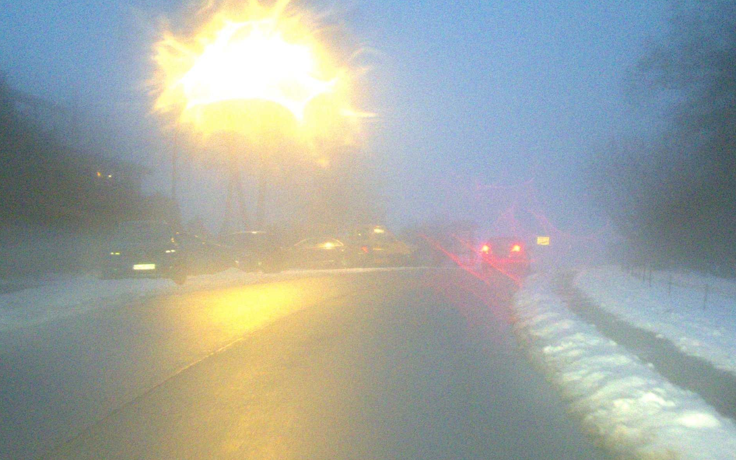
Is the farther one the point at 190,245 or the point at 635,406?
the point at 190,245

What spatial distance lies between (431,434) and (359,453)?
0.84 metres

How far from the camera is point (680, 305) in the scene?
1948cm

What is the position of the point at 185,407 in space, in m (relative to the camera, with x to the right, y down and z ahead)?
(-1.44, 1.39, 10.53)

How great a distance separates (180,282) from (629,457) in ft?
68.0

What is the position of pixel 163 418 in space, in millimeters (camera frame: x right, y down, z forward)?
(-1520, 1393, 9903)

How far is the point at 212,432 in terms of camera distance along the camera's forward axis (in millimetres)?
9241

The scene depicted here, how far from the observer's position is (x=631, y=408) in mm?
9385

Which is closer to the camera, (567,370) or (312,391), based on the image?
(312,391)

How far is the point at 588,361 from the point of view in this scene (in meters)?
12.9

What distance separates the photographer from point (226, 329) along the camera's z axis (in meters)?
17.6

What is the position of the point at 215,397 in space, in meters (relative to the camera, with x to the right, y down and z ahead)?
(-1.26, 1.37, 10.97)

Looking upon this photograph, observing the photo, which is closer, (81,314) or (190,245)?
(81,314)

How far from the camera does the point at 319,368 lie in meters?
13.3

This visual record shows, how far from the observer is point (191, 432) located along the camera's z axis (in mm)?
9334

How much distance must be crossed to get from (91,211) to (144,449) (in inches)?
1234

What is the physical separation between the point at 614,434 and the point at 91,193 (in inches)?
1262

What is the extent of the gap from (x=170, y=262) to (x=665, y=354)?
1938 centimetres

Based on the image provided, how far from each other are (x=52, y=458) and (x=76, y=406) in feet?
7.11

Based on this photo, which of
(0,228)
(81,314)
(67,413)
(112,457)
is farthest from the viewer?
(0,228)

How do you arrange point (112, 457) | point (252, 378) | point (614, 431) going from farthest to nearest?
point (252, 378) → point (614, 431) → point (112, 457)

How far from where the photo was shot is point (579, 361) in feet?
42.4

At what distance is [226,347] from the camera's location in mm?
15299
